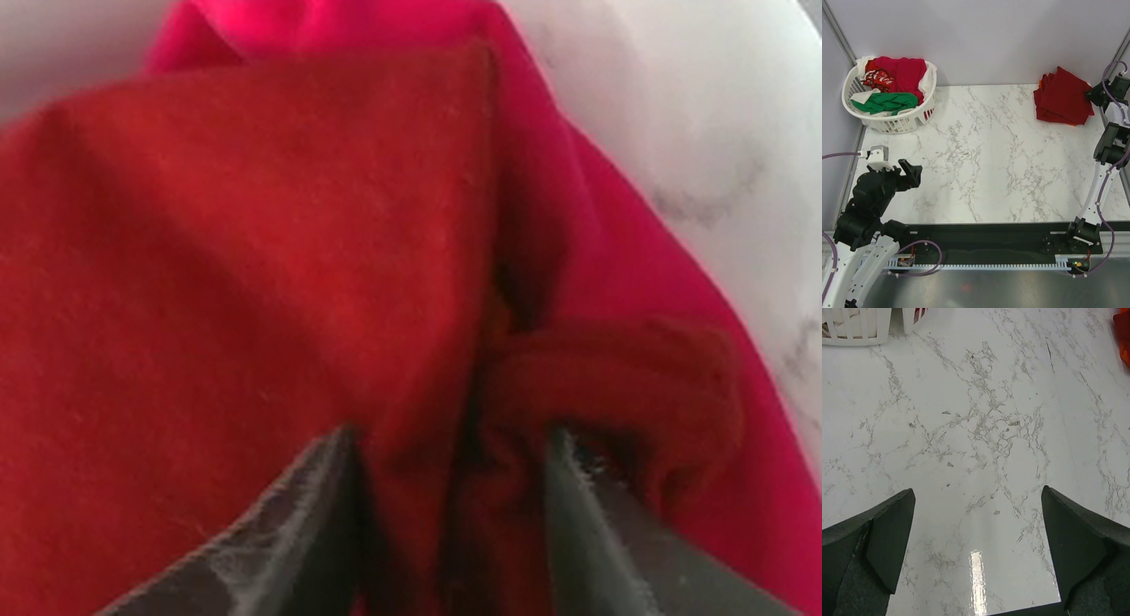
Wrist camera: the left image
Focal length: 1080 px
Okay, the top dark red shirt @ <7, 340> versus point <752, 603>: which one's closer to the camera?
point <752, 603>
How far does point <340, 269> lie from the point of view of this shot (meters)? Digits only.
0.15
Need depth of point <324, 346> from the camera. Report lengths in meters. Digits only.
0.15
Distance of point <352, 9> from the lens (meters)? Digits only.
0.17
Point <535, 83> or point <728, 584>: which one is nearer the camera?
point <728, 584>
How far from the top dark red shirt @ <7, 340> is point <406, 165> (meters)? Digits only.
0.07
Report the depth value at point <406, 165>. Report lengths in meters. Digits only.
0.15
